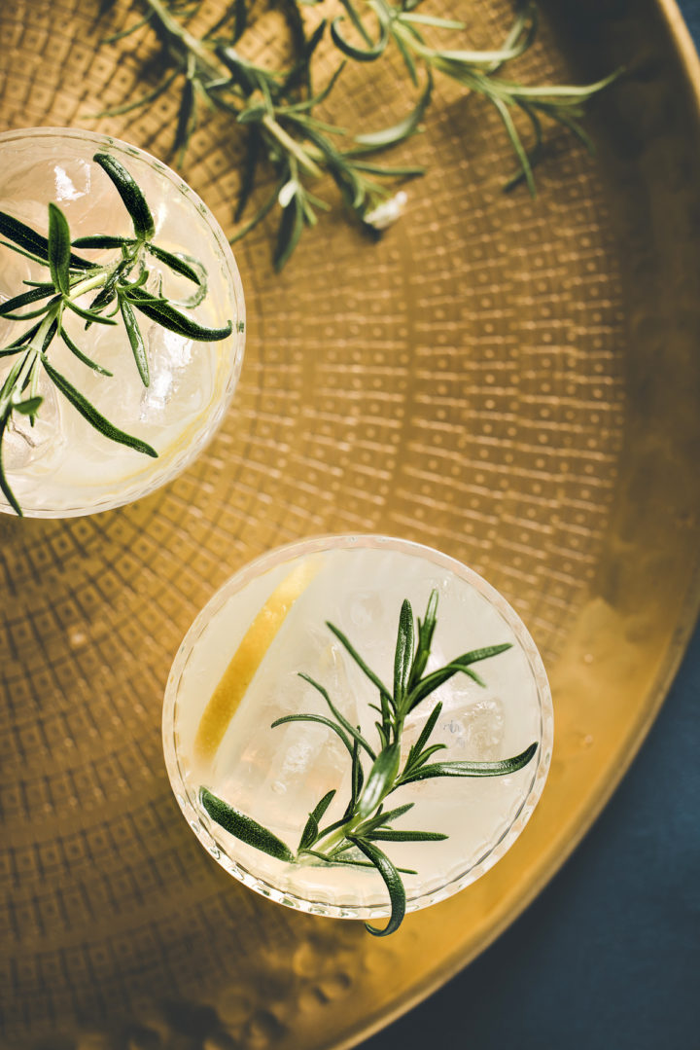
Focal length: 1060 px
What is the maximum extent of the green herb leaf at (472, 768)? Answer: 2.8 centimeters
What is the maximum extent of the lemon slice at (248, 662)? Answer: 5.1 centimeters
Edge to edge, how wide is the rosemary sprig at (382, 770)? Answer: 4.1 centimeters
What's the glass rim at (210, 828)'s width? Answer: 9.3 centimeters
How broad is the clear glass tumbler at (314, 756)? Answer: 8.9 centimeters
